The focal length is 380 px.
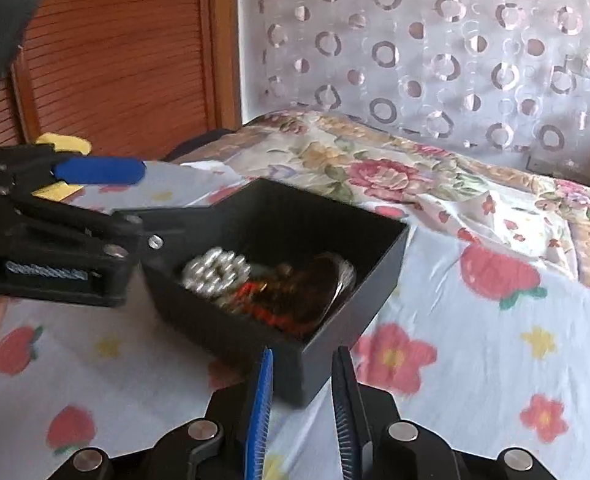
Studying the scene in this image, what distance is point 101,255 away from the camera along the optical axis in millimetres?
111

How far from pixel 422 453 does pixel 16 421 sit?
23.6 centimetres

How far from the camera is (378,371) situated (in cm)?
20.9

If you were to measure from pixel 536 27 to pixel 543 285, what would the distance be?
5.752ft

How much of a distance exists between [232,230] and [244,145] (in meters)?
0.904

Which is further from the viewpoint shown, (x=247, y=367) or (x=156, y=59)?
(x=156, y=59)

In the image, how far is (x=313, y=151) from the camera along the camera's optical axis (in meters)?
1.140

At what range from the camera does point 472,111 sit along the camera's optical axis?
170.1cm

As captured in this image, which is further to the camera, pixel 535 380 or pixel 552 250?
pixel 552 250

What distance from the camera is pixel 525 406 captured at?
0.583ft

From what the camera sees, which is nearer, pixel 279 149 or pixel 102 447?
pixel 102 447

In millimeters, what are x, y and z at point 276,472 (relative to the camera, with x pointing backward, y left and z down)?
(-158, 10, 113)

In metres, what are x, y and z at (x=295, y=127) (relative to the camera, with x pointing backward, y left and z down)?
(-1.256, -0.001, -0.387)

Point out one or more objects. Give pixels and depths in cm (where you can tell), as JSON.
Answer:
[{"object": "black open box", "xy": [365, 293], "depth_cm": 20.2}, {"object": "wooden wardrobe", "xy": [89, 5], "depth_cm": 72.0}, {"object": "dark bangle", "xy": [321, 274]}, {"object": "white pearl string", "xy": [215, 274]}]

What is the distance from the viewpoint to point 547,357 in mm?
206

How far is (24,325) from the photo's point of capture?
236mm

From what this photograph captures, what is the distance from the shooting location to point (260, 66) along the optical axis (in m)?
2.103

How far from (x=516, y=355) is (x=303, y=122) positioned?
46.40 inches
